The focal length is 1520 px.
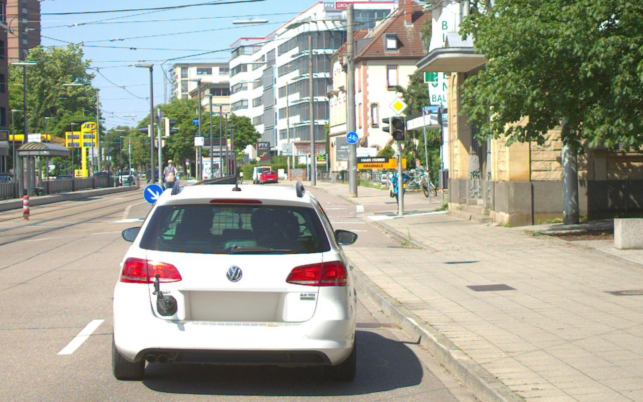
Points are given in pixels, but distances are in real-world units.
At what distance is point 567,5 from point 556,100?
70.4 inches

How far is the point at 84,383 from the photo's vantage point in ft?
36.2

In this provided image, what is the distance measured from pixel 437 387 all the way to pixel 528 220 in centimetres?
2462

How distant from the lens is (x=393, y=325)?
15885 millimetres

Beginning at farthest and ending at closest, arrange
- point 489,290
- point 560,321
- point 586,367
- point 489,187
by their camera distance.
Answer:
point 489,187, point 489,290, point 560,321, point 586,367

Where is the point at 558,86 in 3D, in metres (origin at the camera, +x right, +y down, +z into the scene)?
(4.82, -2.32, 30.98)

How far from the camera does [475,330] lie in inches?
553

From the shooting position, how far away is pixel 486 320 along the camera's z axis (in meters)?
15.1

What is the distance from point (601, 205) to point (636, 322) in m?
22.2

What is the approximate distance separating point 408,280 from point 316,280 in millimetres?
10867

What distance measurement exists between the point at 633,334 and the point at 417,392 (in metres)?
3.00

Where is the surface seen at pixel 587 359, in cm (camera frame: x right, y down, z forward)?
(201, 119, 1151)

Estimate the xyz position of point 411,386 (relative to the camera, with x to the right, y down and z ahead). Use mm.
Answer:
(654, 1340, 11063)

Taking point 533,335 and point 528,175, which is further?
point 528,175

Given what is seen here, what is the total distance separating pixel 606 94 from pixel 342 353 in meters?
19.7

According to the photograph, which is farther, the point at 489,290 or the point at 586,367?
the point at 489,290

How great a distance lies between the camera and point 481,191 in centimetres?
4294

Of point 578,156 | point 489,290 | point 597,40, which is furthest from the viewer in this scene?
point 578,156

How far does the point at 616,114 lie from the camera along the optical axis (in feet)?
90.5

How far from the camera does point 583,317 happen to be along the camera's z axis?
14.7 meters

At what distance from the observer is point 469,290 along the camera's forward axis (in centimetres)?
1853

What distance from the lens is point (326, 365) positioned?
32.2 ft

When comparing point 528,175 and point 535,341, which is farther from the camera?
point 528,175
